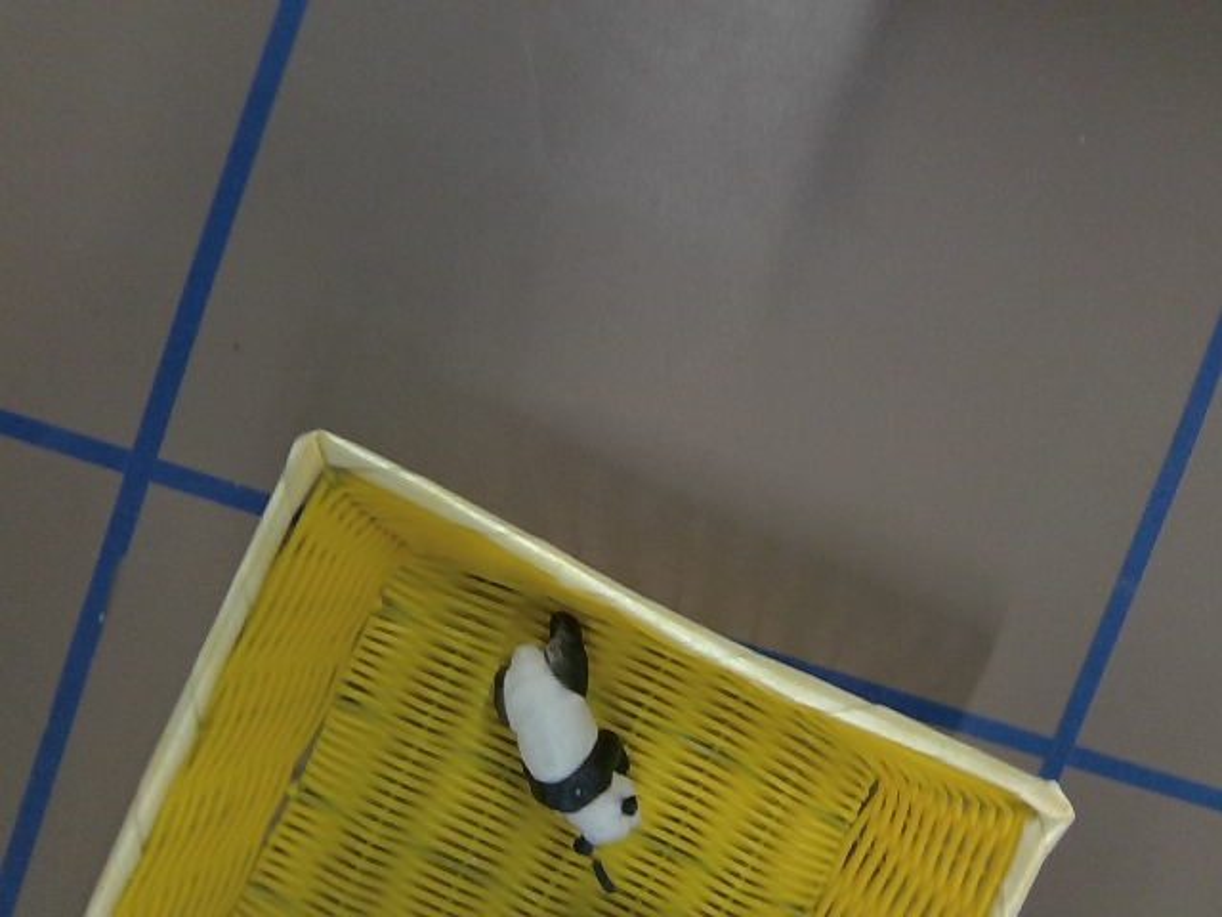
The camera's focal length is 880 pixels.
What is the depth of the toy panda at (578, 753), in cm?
33.8
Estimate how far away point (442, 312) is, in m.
0.35
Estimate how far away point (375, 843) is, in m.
0.35
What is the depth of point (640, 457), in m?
0.36
